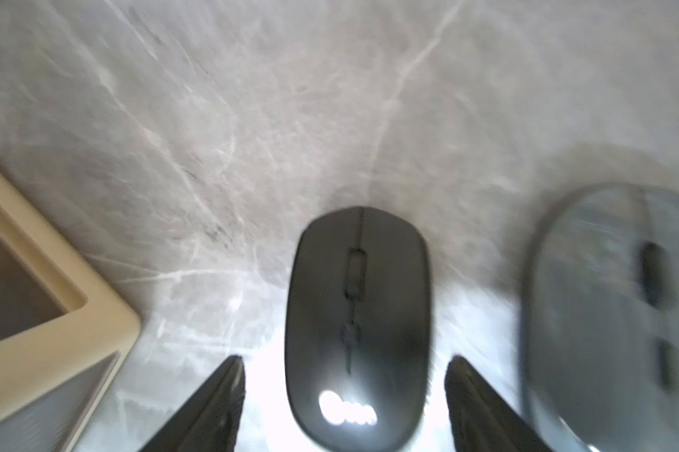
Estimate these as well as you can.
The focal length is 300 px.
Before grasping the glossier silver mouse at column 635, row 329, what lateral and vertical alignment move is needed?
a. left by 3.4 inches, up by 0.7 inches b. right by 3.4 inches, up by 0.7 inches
b.
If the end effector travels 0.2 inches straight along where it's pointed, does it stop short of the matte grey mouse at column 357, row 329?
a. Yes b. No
a.
